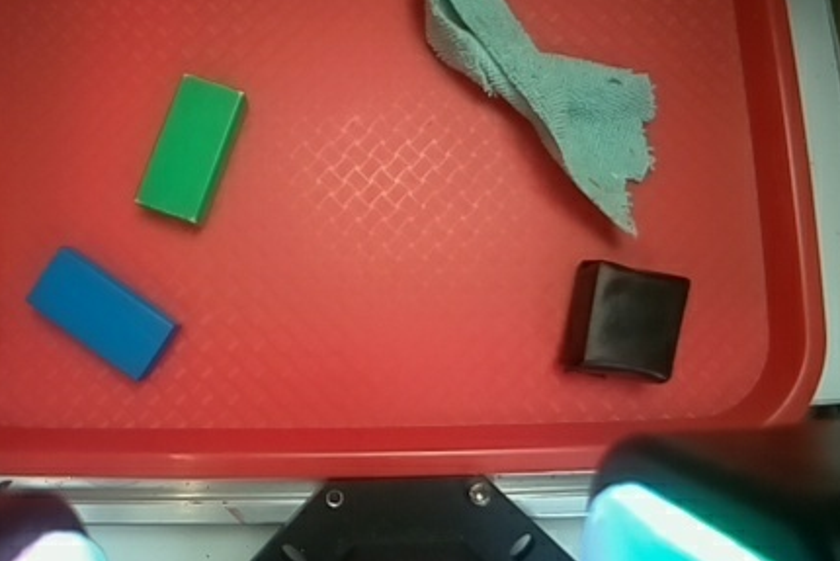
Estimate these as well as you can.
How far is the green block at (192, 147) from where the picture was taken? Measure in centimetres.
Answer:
28 centimetres
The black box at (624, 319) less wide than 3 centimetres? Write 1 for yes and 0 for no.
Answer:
0
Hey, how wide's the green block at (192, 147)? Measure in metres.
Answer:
0.03 metres
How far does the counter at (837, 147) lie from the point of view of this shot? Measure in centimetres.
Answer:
29 centimetres
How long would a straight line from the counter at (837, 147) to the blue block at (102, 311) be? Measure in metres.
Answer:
0.34 metres
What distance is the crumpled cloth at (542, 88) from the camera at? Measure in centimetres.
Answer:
28 centimetres
